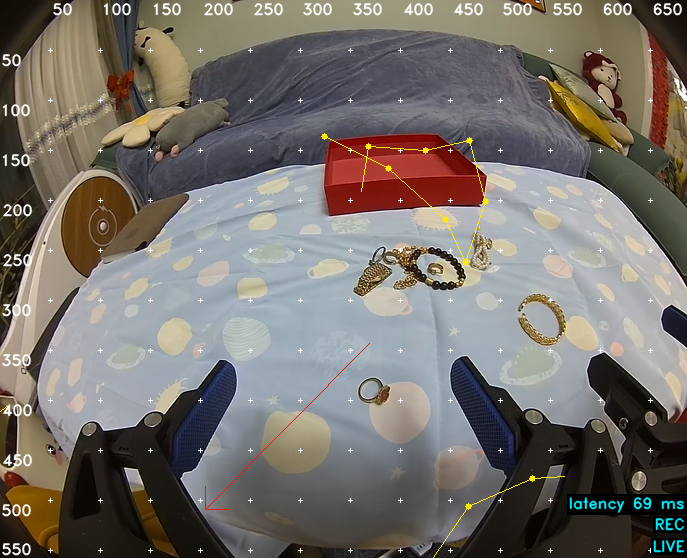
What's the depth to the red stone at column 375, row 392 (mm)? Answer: 195mm.
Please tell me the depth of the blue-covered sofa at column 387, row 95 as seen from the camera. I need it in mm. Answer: 1013mm.
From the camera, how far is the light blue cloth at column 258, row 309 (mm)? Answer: 265mm.
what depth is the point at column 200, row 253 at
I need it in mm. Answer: 351mm.
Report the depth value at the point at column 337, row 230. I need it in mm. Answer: 348mm.
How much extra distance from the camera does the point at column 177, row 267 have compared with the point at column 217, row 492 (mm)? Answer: 196mm.
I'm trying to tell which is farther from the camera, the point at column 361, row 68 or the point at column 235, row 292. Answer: The point at column 361, row 68.
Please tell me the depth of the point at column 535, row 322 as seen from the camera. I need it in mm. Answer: 215mm.
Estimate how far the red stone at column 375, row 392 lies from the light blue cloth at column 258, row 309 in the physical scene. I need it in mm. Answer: 145mm.
